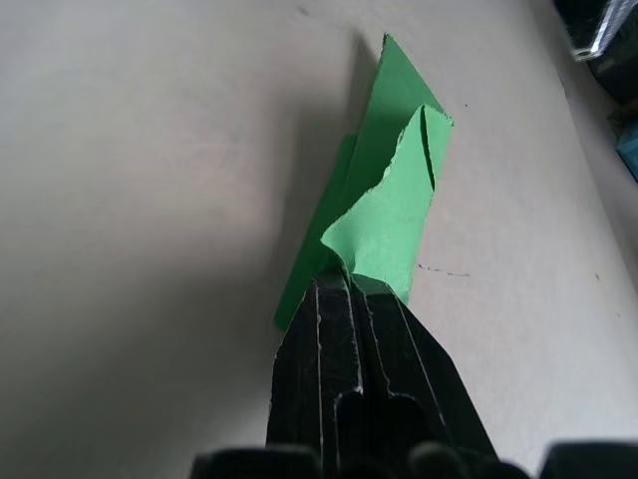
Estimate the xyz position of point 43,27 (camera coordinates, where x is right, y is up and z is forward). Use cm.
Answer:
(-5.9, 4.5, 8.3)

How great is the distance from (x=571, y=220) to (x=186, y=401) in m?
0.251

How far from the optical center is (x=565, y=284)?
7.88 inches

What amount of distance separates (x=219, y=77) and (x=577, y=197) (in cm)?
26.0

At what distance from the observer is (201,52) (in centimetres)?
10.8

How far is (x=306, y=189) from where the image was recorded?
0.371 feet

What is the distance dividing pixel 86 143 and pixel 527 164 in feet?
0.755

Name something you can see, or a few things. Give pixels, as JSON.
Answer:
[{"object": "paper", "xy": [393, 201]}]

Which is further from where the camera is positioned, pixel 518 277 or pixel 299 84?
pixel 518 277

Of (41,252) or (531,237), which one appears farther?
(531,237)

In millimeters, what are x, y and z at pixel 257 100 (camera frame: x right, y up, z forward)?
(-18, 40, 115)

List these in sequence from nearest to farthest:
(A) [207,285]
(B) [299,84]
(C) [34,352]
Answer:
(C) [34,352]
(A) [207,285]
(B) [299,84]

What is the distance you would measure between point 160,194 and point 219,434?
51 millimetres

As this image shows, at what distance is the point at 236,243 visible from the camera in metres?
0.093

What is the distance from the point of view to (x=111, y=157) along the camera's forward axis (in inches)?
3.21

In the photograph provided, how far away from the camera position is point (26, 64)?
78 mm

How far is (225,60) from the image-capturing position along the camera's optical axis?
0.113m

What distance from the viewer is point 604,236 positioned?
0.887 ft
